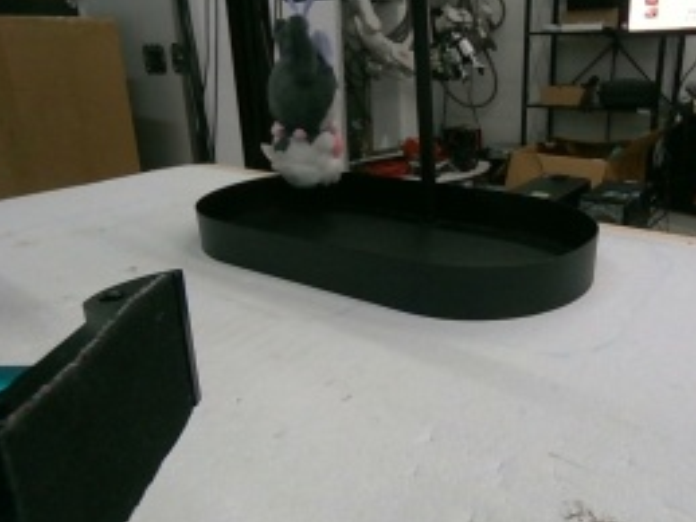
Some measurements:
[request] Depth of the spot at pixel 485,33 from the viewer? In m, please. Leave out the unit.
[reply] 3.19
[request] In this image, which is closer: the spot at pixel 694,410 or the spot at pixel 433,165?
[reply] spot at pixel 694,410
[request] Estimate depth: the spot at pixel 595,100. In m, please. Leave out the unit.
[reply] 2.92
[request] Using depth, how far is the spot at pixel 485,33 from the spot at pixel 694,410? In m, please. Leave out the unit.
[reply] 3.32
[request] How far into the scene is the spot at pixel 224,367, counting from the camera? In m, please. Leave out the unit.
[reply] 0.27
